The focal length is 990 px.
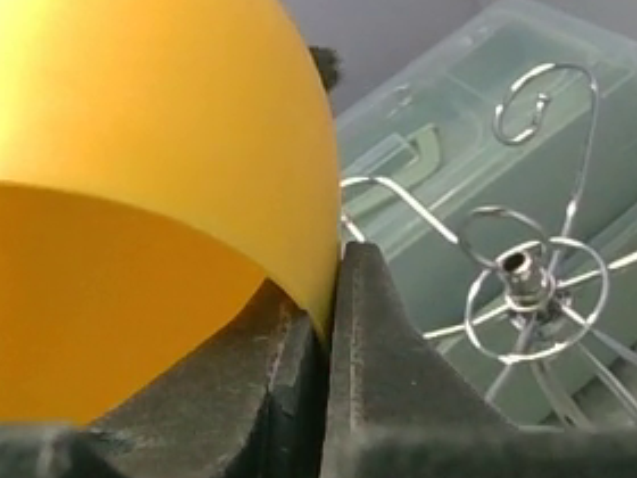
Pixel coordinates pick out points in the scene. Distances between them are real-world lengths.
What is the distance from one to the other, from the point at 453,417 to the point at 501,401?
0.633 m

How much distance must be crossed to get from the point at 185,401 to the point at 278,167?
4.1 centimetres

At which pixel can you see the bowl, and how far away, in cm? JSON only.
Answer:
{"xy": [51, 121], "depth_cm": 10.7}

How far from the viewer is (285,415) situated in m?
0.087

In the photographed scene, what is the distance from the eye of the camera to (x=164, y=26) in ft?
0.411

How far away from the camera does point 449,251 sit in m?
0.640

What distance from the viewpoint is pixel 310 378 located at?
0.100 meters

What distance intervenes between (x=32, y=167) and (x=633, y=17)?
31.32 inches

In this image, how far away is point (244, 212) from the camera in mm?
111

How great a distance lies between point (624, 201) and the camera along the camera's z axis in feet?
2.211

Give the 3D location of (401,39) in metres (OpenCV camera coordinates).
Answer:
(0.081, -0.193, 0.939)

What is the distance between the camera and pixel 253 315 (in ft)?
0.371

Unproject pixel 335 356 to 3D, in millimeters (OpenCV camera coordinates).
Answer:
(2, 12, 101)

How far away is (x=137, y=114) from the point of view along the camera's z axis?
112mm

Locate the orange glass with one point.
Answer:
[96, 76]

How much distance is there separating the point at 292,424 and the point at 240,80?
0.057 m
